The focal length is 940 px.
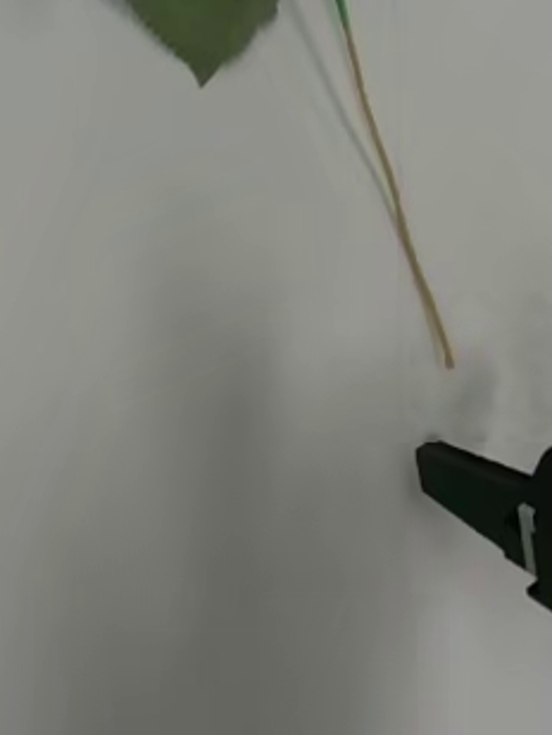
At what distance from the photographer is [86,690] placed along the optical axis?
0.340 meters

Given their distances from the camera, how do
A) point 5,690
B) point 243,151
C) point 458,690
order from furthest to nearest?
point 458,690
point 243,151
point 5,690

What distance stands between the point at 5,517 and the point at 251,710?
4.87 inches

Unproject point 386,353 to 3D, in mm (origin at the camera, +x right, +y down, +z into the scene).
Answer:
(46, -7, 402)

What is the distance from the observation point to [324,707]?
0.386m

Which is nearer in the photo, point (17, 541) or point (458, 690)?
point (17, 541)

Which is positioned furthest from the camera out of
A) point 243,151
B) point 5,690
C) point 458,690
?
point 458,690

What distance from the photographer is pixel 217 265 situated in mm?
365

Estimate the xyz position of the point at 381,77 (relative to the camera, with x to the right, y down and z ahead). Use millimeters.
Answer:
(46, -127, 402)

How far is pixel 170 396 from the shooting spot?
0.356 m

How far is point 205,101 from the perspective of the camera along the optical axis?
1.192ft

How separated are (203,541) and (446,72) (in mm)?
233

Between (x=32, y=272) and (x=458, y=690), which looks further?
(x=458, y=690)

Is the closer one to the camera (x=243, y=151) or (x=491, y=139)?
(x=243, y=151)

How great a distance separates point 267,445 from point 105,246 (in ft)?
0.334

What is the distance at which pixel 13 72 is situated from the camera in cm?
32.8

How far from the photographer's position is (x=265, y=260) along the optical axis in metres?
0.375

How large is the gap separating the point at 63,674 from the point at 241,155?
0.678 feet

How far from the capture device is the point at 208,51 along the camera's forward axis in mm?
360

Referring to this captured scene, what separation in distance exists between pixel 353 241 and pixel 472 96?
0.097 metres

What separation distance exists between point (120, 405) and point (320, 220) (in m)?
0.115

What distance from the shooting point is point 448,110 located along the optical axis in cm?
41.9

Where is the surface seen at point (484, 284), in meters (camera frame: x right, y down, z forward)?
(0.094, -0.038, 0.427)
